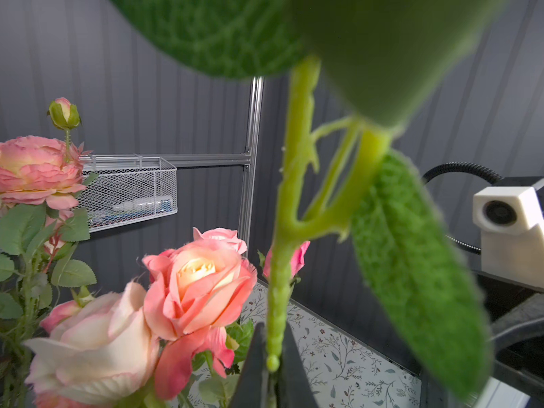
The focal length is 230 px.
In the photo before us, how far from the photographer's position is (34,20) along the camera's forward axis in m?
0.396

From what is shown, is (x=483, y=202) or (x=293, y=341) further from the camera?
(x=483, y=202)

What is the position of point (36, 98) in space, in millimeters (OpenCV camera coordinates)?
(-437, -183, 422)

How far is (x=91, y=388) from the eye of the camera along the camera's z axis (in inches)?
4.42

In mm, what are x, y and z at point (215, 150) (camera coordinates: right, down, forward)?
(-194, -173, 786)

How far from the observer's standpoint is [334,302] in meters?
0.814

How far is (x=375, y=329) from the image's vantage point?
0.737 m

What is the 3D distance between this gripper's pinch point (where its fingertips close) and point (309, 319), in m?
0.770

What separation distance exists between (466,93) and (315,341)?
72.8cm

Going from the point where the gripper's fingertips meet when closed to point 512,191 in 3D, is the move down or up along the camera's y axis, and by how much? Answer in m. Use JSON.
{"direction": "up", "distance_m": 0.060}

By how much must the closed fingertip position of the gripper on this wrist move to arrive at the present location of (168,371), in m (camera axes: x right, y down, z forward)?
(-0.057, 0.037, 0.034)

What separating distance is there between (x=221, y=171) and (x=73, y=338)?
75.4cm

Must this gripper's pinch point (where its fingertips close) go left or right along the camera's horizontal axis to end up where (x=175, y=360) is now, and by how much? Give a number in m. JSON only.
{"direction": "left", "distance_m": 0.054}

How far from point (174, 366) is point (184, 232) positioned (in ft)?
2.268

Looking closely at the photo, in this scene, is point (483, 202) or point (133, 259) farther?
point (133, 259)

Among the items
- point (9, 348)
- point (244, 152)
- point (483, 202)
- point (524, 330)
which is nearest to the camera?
point (524, 330)

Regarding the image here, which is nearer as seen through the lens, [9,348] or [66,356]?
[66,356]

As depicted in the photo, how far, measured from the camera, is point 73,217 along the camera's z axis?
27.3 centimetres

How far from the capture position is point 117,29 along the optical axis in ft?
1.605

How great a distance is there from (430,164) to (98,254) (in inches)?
34.49

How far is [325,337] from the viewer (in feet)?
2.370

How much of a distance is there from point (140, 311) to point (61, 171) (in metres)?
0.173

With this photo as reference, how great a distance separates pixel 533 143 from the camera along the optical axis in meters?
0.478

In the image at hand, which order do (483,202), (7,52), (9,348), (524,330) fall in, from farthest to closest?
1. (7,52)
2. (9,348)
3. (483,202)
4. (524,330)

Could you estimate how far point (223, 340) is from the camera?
0.149m

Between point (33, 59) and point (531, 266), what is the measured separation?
0.728 metres

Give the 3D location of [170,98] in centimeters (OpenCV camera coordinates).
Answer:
(-27.5, -26.8, 61.9)
